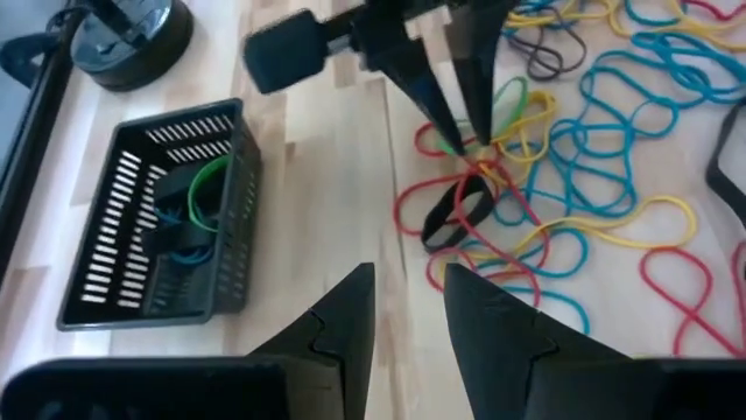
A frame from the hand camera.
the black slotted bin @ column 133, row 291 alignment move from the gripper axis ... 18.8 centimeters to the left and 9.1 centimeters down
